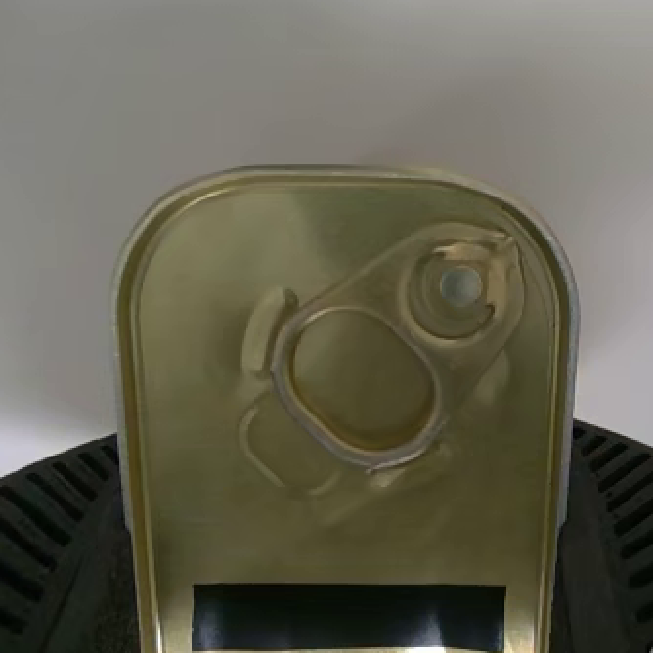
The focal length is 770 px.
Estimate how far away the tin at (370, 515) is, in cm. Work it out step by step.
Real size ≈ 5.0 cm
Edges: (128, 515), (564, 515)
Size in the image = 564 − 128 = 436 px
Distance = focal length × real size / size in the image = 770 × 5.0 / 436 = 8.8 cm
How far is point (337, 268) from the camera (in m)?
0.08
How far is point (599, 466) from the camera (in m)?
0.10
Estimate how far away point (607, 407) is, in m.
0.16
